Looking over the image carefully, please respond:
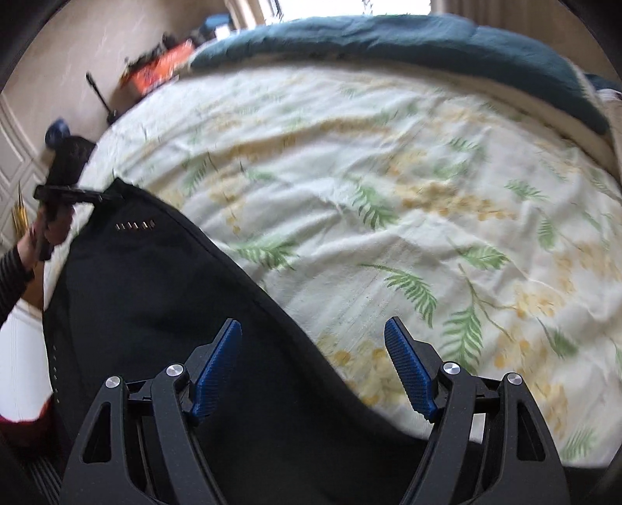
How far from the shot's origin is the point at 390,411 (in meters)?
0.113

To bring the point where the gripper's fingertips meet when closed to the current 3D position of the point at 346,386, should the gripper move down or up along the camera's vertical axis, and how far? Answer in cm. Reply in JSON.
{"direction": "down", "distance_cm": 3.6}

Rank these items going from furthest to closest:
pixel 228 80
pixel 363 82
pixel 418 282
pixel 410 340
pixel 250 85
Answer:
pixel 228 80 → pixel 250 85 → pixel 363 82 → pixel 418 282 → pixel 410 340

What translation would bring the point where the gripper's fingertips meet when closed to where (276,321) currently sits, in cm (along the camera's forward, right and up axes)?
(1.6, -2.4, -0.2)

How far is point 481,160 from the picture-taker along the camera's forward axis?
0.189m

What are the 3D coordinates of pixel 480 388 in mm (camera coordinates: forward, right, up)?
(62, 62, -48)

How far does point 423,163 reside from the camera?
201 millimetres

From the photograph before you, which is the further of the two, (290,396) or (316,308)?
(316,308)

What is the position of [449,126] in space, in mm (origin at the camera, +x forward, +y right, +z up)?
(222, 165, 162)

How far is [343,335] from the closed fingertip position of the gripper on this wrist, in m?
0.024

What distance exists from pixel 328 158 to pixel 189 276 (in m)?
0.172

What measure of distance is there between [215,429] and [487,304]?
0.198 m

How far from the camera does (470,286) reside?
0.450 feet

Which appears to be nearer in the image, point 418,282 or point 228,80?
point 418,282

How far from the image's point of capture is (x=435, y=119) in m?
0.231

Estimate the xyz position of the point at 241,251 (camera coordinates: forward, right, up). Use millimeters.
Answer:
(190, -59, 7)

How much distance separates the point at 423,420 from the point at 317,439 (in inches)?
2.47

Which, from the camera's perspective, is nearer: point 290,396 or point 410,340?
point 410,340

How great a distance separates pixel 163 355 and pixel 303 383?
0.353 ft

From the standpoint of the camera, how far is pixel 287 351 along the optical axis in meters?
0.138

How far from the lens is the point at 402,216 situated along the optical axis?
17.6cm

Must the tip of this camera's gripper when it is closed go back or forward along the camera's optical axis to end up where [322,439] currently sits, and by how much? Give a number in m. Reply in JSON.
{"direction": "back", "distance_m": 0.021}

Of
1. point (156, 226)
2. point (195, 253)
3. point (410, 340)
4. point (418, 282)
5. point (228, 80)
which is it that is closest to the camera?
point (410, 340)

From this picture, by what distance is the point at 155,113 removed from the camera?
581 millimetres

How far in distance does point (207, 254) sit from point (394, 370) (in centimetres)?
16.2

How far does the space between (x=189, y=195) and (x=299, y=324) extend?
0.210 m

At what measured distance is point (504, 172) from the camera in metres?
0.176
